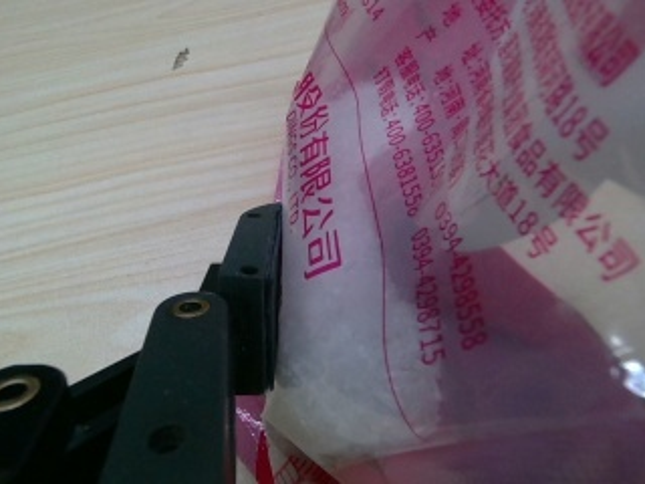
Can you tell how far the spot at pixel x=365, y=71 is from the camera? The spot at pixel x=365, y=71 is at a depth of 9.9 cm.
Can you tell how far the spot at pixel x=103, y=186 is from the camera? The spot at pixel x=103, y=186 is at a depth of 16.7 cm.
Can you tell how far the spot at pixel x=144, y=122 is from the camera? The spot at pixel x=144, y=122 is at a depth of 18.3 cm.
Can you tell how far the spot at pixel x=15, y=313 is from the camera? The spot at pixel x=15, y=313 is at a depth of 14.2 cm.
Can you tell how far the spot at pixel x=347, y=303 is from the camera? The spot at pixel x=347, y=303 is at a depth of 7.7 cm.
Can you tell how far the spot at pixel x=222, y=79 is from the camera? The spot at pixel x=222, y=79 is at a depth of 19.4 cm.
